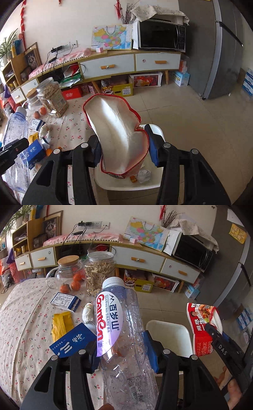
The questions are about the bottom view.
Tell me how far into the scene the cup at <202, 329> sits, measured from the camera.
approx. 16.3 cm
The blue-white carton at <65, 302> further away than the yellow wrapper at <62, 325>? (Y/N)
Y
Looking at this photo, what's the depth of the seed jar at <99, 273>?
approx. 27.0 cm
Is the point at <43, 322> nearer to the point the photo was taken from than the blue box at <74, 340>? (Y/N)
N
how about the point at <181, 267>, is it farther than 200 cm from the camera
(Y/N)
N
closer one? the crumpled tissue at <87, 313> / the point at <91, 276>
the crumpled tissue at <87, 313>
